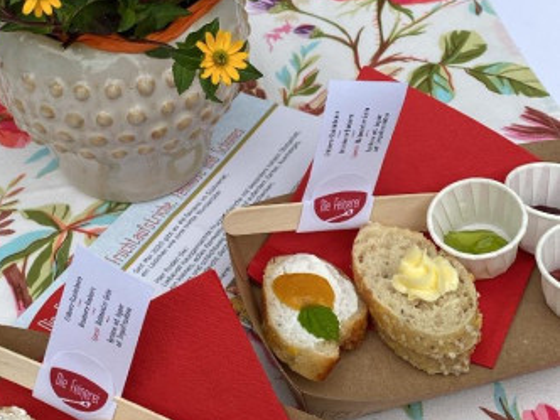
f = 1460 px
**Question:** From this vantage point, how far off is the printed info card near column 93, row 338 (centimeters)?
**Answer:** 68.5 cm

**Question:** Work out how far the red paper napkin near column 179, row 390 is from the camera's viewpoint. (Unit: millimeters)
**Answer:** 693 mm

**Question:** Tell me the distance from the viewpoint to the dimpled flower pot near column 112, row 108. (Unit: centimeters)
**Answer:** 76.7 cm

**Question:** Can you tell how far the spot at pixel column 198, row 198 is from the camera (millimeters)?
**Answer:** 857 mm

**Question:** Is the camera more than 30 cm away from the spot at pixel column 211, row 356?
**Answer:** yes

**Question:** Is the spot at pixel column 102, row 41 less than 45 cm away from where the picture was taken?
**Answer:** no

